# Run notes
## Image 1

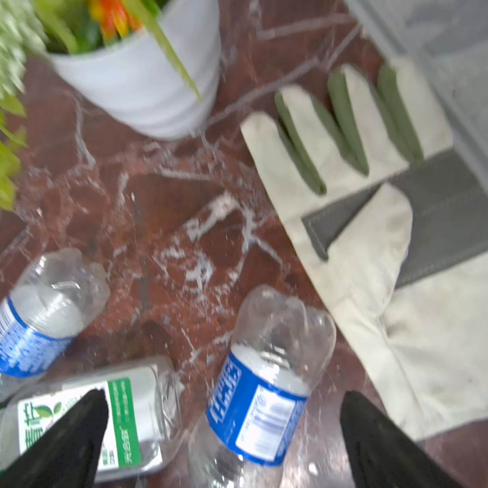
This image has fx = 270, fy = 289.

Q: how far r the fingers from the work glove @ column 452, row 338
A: 187 mm
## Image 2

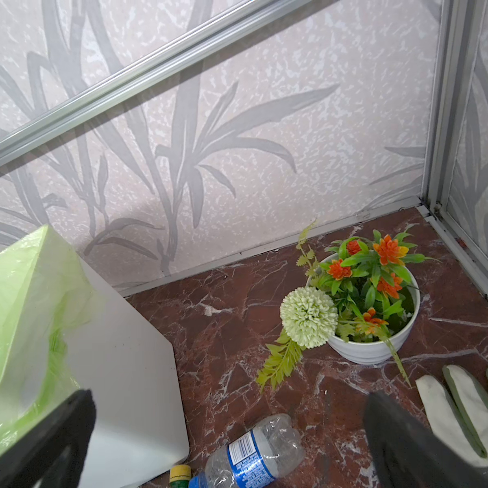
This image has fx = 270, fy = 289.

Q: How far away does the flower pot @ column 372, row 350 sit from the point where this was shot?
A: 320 mm
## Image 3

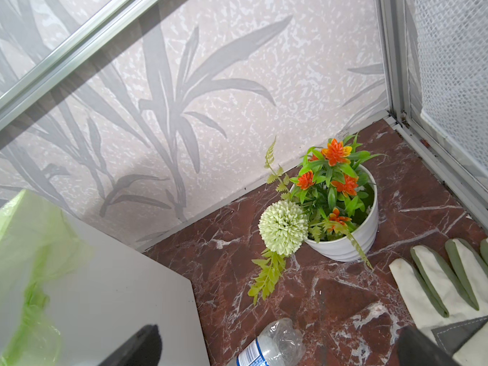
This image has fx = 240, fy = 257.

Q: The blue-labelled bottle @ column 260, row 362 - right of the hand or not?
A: No
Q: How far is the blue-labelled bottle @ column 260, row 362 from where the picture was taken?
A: 327 mm
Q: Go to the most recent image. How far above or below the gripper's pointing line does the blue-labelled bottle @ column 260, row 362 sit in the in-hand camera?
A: Down: 244 mm
